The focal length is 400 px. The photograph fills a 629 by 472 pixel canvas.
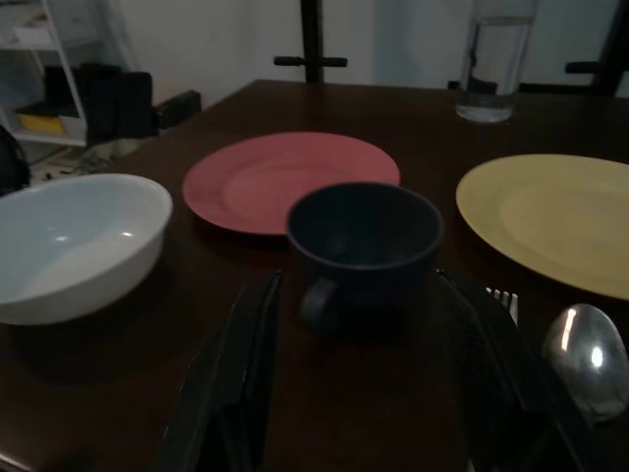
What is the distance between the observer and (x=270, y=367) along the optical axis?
0.085 metres

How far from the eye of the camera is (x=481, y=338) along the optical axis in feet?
0.256

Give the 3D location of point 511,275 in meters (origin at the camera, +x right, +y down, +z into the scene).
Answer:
(0.144, 0.029, 0.292)

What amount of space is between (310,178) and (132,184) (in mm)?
178

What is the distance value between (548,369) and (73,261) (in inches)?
13.82

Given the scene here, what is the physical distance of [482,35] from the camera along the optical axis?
469mm

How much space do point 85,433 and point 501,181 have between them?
1.231 feet

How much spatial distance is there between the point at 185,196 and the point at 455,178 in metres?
0.269

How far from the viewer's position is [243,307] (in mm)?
85

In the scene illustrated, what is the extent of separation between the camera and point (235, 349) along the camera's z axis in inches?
2.89

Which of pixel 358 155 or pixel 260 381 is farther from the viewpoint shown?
pixel 358 155

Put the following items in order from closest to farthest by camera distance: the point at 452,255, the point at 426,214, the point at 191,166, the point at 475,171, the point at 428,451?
1. the point at 428,451
2. the point at 426,214
3. the point at 452,255
4. the point at 475,171
5. the point at 191,166

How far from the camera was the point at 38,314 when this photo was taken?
0.761 ft

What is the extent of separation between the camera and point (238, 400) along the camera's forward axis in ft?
0.211

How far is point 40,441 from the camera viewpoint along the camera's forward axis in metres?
0.210

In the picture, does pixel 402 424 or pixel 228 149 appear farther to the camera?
pixel 228 149

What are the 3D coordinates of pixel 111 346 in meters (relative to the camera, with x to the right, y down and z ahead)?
(-0.131, 0.072, 0.263)

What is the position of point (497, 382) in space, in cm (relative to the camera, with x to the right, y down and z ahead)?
(3.2, 2.5, 7.0)

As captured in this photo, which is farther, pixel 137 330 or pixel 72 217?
pixel 72 217

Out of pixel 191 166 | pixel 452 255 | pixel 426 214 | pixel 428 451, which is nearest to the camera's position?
pixel 428 451

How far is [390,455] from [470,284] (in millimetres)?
136

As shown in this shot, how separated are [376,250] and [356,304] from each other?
2.42 inches

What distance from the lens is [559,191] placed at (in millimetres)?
369
